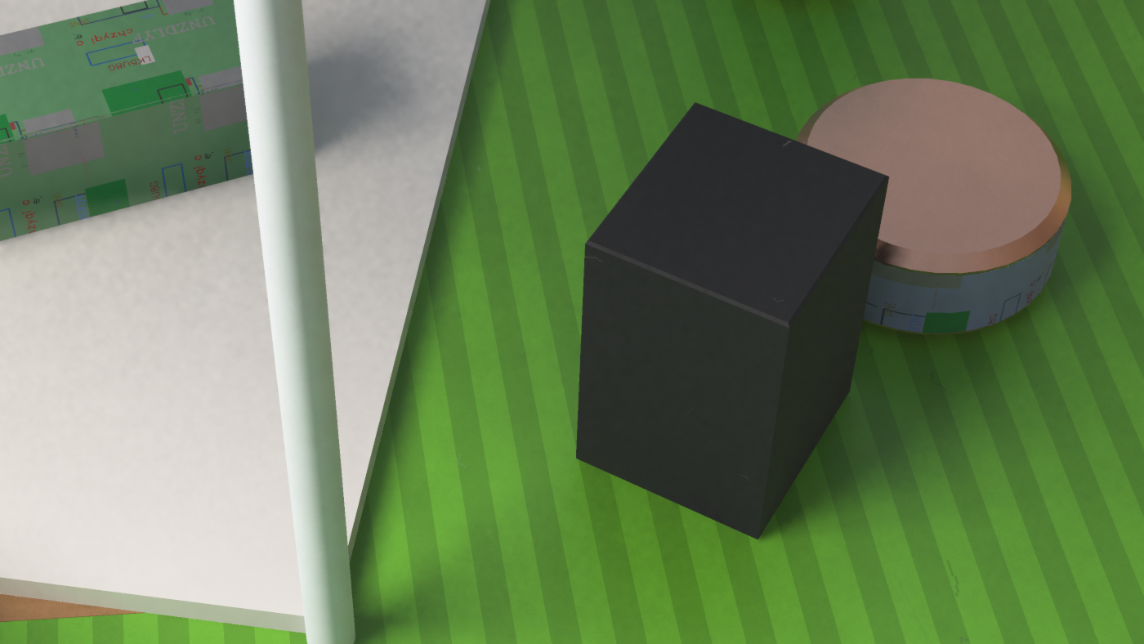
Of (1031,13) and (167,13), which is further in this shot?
(1031,13)

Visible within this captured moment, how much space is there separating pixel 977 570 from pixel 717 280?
0.397ft

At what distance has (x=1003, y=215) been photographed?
647mm

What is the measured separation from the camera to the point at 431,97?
2.347 ft

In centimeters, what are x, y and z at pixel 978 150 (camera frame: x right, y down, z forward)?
(12.4, -5.2, 66.6)

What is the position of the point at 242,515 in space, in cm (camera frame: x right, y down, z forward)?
(-9.0, 5.3, 59.9)

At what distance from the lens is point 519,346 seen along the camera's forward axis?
654 mm

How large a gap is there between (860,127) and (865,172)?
95 millimetres

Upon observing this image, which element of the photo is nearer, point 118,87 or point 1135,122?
point 118,87

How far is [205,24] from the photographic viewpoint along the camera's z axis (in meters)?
0.676

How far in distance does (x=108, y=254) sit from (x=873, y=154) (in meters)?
0.234

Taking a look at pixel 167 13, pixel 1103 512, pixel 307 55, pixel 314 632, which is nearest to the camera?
pixel 314 632

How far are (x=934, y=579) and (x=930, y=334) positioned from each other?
0.287ft

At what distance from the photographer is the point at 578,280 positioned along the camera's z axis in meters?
0.673

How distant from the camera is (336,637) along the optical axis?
1.878 ft

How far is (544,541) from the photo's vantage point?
60.6 cm

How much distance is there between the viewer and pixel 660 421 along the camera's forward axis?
59.3 centimetres

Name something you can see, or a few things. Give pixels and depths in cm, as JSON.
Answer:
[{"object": "can", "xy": [950, 201], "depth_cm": 65.1}]
